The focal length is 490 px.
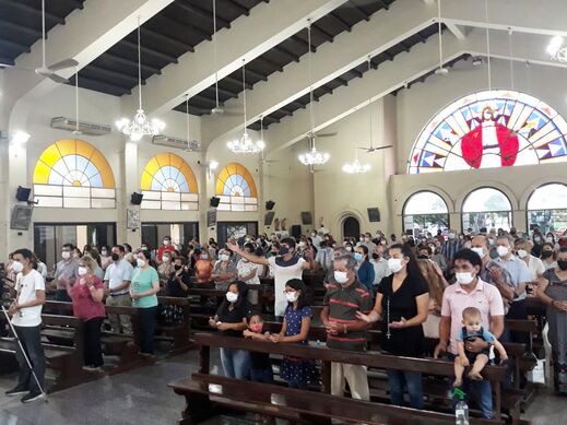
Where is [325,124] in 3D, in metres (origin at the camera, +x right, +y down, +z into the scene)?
(1.52, -3.24, 17.80)

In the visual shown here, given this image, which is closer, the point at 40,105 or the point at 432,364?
the point at 432,364

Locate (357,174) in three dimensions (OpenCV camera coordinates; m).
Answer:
(2.94, -1.51, 19.23)

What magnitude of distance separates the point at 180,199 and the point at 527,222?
11817mm

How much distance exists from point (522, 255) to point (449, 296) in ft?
8.96

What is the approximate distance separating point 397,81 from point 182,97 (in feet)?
24.5

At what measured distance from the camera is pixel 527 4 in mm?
10982

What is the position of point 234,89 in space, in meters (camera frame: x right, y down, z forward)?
(-1.57, -3.95, 15.63)

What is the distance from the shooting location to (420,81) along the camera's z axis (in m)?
18.6

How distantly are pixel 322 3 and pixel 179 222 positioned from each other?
8.20 m

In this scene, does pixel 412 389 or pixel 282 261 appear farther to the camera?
pixel 282 261

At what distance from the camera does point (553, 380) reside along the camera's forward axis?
16.2 feet

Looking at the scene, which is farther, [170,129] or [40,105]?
[170,129]

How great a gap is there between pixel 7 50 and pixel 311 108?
947 cm

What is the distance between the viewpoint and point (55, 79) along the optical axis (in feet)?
25.4

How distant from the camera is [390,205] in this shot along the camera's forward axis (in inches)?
744

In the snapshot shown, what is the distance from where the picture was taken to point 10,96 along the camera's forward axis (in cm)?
1103

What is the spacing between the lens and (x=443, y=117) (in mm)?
18341

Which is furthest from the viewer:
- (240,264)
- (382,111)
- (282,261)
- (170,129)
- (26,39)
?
(382,111)

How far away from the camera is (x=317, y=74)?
14382 millimetres

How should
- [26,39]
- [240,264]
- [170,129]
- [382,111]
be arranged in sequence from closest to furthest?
1. [240,264]
2. [26,39]
3. [170,129]
4. [382,111]

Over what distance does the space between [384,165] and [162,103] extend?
8943 millimetres

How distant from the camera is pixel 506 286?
15.1 ft
